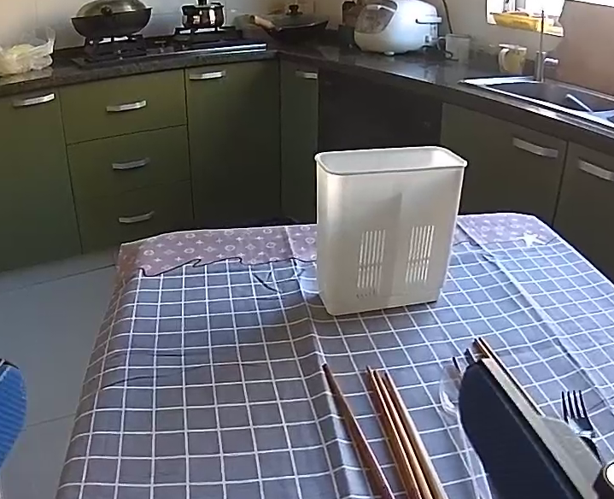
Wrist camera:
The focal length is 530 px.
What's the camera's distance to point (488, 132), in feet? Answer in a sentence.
The depth is 4.0 feet.
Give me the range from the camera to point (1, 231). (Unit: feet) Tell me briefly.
About 5.5 feet.
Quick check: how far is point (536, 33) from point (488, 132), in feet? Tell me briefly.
About 2.1 feet.
